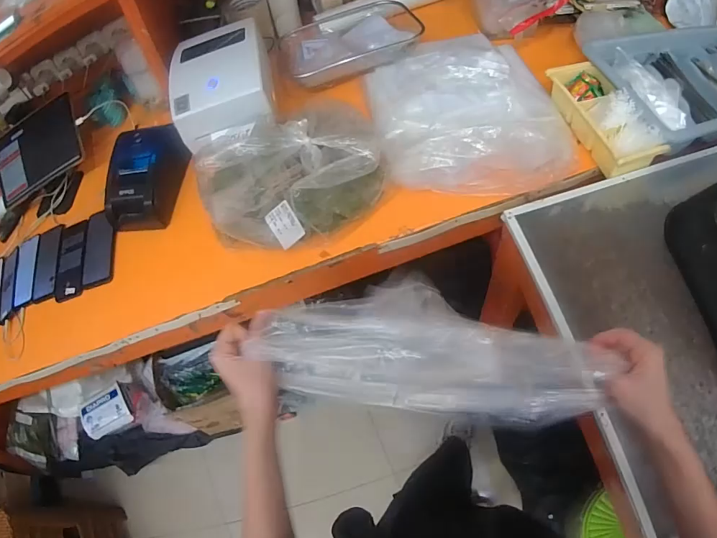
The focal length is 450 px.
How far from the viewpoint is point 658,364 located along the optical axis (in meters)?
0.329

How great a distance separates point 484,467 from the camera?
112.8 cm

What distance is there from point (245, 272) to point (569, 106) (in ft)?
1.975

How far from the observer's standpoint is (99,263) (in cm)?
72.3

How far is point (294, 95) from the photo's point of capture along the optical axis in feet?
2.685

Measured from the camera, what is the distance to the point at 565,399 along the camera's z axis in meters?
0.384

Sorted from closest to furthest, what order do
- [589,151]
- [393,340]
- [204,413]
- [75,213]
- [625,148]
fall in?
[393,340], [625,148], [589,151], [75,213], [204,413]

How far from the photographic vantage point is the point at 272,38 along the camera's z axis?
888mm

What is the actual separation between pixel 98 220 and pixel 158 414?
62.7 centimetres

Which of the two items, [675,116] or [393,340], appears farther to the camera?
[675,116]

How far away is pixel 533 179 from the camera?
641 mm

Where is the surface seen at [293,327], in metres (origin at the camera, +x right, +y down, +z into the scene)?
(-0.067, 0.060, 0.452)

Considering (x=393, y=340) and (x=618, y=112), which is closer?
(x=393, y=340)

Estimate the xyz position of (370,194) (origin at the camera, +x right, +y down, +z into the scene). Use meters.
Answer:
(0.017, -0.113, 0.668)

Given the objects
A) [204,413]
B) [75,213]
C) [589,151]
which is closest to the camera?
[589,151]

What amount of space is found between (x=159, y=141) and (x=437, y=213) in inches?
19.50

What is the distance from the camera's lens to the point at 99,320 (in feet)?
2.200

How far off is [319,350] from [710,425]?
1.673 ft

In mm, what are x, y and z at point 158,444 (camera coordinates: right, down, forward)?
(-639, 544, 1213)

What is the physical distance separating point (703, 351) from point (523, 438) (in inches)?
27.72

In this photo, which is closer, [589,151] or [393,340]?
[393,340]

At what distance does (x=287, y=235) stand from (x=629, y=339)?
17.80 inches

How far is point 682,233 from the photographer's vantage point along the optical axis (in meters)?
0.537
